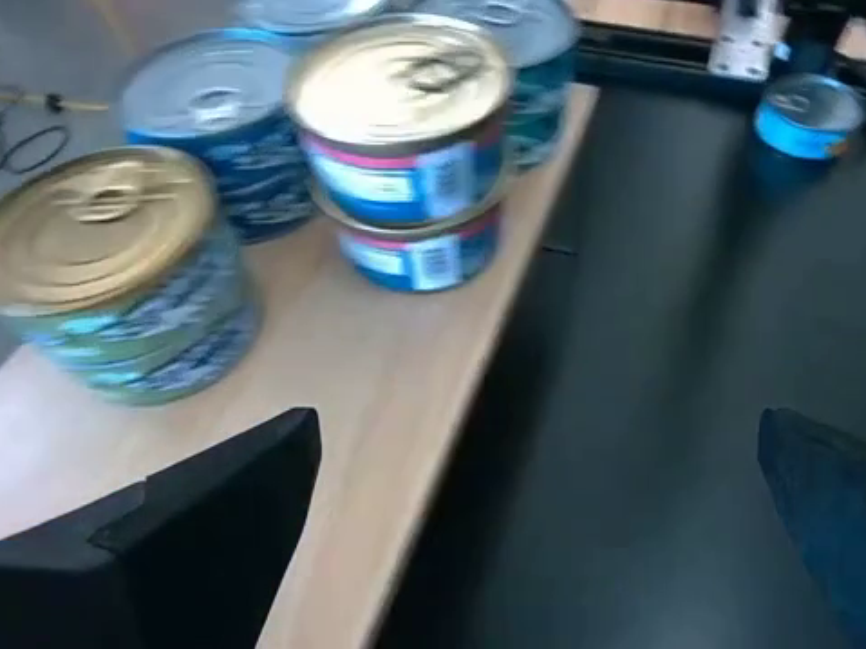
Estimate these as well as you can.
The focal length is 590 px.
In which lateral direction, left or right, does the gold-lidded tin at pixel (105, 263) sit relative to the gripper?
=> left
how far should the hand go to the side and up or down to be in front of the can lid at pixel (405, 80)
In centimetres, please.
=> 4.2cm left, 6.8cm up
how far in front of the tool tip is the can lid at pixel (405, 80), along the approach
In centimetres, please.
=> 14.2cm
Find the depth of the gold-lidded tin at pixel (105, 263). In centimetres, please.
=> 20.0cm
